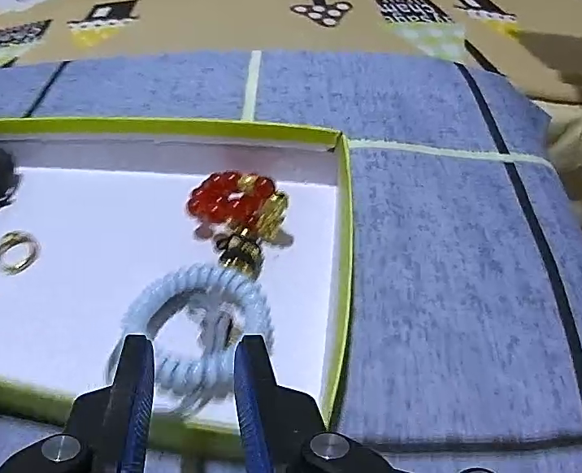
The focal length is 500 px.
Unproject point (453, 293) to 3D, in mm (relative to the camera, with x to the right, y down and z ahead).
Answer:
(71, 24, 208)

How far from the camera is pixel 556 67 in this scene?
50.6 centimetres

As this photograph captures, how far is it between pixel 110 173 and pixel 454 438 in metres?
0.21

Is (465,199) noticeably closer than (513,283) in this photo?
No

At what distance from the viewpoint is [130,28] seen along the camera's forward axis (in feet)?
1.88

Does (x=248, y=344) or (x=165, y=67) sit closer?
(x=248, y=344)

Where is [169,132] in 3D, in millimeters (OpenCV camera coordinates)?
(-61, -53, 246)

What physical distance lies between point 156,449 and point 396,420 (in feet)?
0.28

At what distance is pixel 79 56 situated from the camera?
515 millimetres

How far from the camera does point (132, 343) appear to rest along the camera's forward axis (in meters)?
0.11

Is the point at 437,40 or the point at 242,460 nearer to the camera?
the point at 242,460

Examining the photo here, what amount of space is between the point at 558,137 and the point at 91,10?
2.070 ft

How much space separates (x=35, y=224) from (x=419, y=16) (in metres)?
0.55

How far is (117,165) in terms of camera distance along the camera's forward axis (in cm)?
25.8

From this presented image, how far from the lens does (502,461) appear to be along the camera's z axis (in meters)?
0.16

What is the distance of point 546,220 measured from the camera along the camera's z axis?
24.0 cm

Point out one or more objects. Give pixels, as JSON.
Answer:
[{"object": "blue hair tie", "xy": [194, 312]}]

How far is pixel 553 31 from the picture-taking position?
0.60 meters
